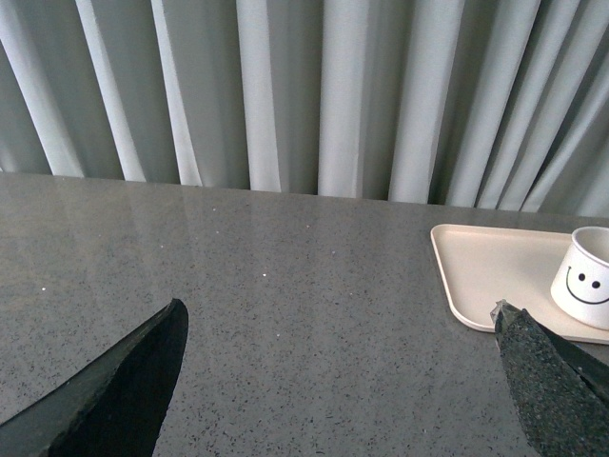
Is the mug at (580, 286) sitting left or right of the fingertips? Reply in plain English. To reach the mug at (580, 286), the hand has to go right.
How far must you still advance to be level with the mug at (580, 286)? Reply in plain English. The mug at (580, 286) lies ahead of the gripper tips, along the gripper axis, by 9.9 in.
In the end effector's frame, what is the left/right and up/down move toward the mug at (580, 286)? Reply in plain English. To line the gripper up with the mug at (580, 286) in its own frame, it should move 11.7 in right and 7.3 in down.
